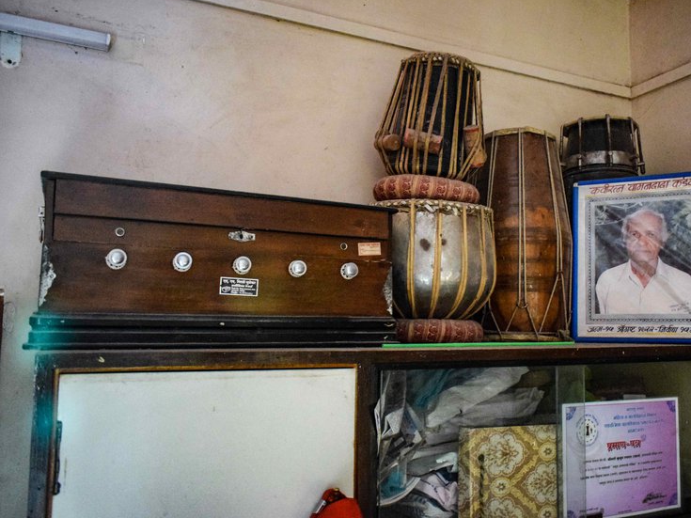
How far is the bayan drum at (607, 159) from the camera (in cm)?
196.3
